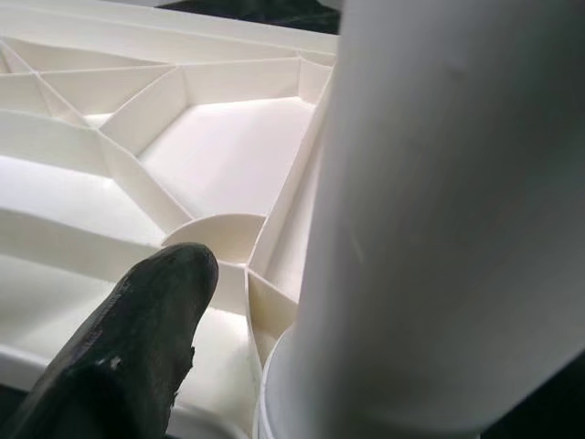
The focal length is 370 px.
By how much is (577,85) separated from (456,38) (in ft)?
0.072

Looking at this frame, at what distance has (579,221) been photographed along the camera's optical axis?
6.3 cm

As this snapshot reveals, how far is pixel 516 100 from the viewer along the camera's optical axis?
6.2 centimetres

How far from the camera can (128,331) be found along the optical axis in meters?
0.060

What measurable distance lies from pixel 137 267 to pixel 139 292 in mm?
13

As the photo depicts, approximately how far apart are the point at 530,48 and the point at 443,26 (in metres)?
0.017

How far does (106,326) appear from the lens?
0.201ft

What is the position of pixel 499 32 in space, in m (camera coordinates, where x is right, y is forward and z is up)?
(0.036, 0.063, 0.031)

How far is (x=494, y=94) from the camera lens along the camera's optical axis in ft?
0.211

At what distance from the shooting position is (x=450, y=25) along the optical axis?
0.070 meters

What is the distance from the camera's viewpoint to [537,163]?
6.3cm

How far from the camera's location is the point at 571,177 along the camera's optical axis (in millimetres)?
62

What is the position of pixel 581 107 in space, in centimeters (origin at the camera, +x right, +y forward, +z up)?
(4.6, 5.9, 1.7)

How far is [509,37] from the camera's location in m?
0.062

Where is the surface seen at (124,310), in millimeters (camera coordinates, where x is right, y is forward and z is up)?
(-29, 64, -17)
